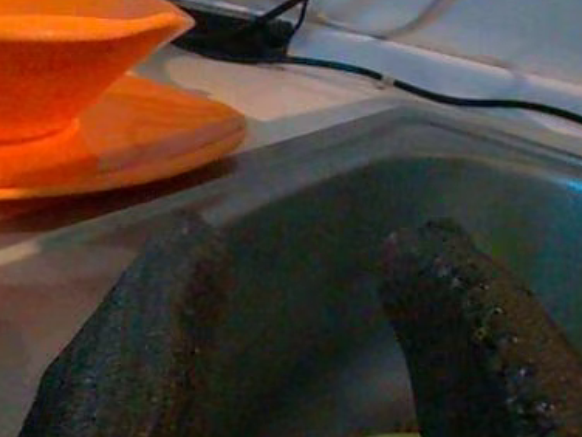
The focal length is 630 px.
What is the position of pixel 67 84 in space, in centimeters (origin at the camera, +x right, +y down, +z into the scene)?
(-8.1, -4.8, 21.7)

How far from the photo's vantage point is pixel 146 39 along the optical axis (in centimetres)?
21.7

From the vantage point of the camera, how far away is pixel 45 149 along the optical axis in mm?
250

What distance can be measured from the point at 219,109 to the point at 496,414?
0.27m

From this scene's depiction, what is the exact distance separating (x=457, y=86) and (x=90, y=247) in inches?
14.63

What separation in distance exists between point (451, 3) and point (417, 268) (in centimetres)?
44.1

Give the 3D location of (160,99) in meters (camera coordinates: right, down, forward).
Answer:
(-0.071, -0.064, 0.327)

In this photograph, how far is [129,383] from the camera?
0.211 ft

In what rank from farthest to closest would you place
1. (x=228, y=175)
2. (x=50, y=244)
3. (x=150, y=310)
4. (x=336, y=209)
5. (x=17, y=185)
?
1. (x=336, y=209)
2. (x=228, y=175)
3. (x=17, y=185)
4. (x=50, y=244)
5. (x=150, y=310)

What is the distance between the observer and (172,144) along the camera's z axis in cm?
25.9

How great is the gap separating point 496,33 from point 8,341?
1.408 feet

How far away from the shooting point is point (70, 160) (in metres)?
0.25

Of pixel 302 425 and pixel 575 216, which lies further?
pixel 575 216

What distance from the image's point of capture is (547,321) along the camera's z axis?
7.4cm

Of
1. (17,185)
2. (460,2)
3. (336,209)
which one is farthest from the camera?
(460,2)

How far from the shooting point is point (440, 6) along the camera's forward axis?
48.6cm

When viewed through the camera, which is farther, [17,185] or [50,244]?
[17,185]

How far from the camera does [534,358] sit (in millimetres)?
68

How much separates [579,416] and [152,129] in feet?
0.84

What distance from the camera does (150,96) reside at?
1.080 ft

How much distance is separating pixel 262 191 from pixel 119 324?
210 millimetres

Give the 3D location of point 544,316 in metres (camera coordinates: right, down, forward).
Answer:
(0.030, 0.012, 0.075)

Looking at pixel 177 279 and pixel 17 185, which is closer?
pixel 177 279
